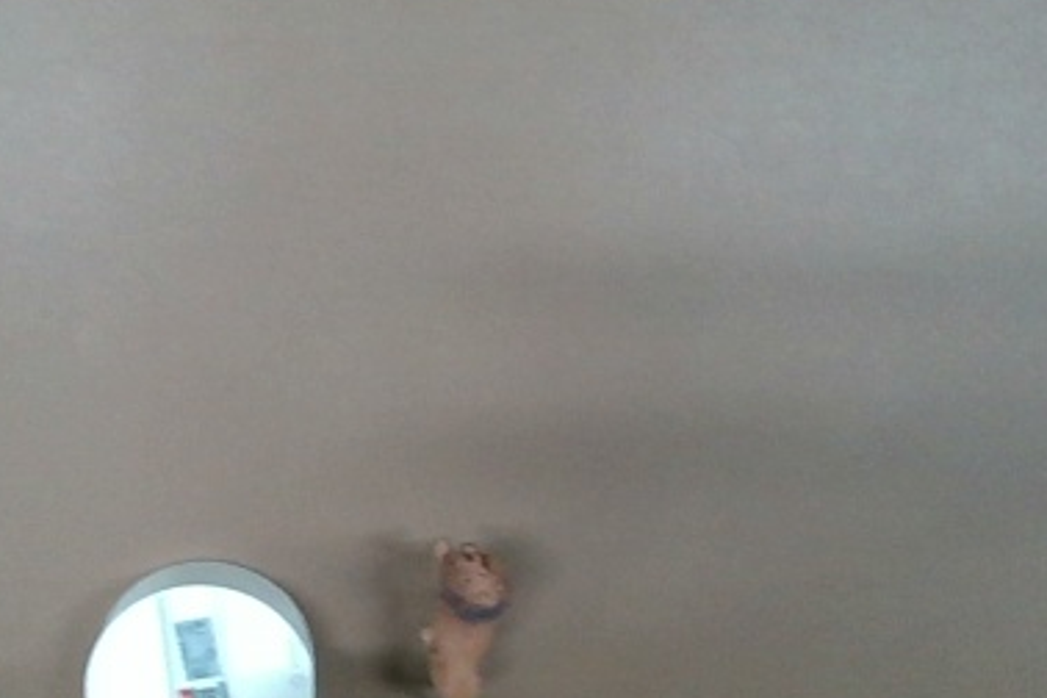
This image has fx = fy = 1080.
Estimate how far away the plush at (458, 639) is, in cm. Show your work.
Actual size ≈ 3.5 cm
Opposite edges: (423, 633), (488, 645)
Apparent size = √((488 - 423)² + (645 - 633)²) = 66 px
Distance from the camera = focal length · actual size / apparent size = 1080 · 3.5 / 66 = 57.3 cm
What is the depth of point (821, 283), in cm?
58.2
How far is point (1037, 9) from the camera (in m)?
0.565
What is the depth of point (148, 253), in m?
0.556
